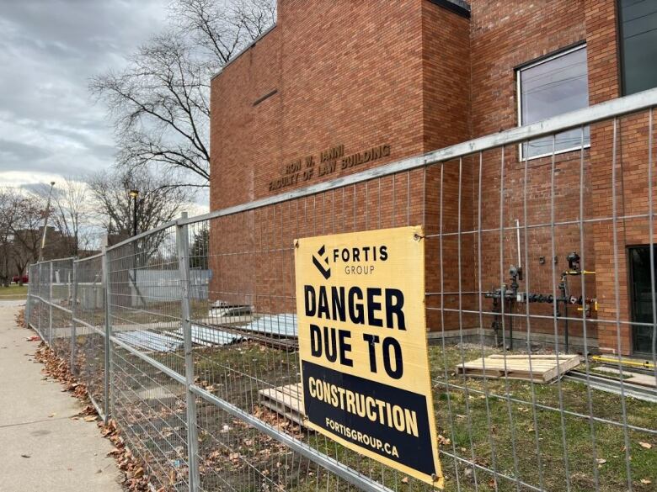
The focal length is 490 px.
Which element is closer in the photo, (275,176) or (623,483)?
(623,483)

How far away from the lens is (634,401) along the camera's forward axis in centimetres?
502

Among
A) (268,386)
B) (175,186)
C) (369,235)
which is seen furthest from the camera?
(175,186)

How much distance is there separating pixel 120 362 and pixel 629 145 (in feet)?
22.6

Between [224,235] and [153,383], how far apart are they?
1725mm

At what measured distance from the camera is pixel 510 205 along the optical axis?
7.98 meters

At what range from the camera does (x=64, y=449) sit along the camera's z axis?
5.10m

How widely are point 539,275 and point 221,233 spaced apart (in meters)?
6.53

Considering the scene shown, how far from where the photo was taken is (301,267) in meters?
2.22

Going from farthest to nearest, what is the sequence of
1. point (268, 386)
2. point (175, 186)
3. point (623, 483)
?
1. point (175, 186)
2. point (623, 483)
3. point (268, 386)

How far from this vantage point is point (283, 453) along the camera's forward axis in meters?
4.42

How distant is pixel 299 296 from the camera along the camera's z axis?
2223 millimetres

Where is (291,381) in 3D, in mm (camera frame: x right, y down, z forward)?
(-212, 783, 2807)

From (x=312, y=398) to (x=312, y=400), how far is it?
1cm

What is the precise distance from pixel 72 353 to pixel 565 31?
413 inches

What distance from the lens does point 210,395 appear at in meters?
2.95

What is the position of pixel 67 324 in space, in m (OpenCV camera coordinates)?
(-4.62, 1.39, 8.61)

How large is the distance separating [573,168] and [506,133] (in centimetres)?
747

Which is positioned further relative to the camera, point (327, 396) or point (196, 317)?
point (196, 317)

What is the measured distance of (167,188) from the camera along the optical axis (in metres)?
32.3

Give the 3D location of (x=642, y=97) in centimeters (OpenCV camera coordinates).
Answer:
(73, -35, 114)

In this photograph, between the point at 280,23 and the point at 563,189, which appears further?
the point at 280,23

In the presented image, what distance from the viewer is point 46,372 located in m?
8.84
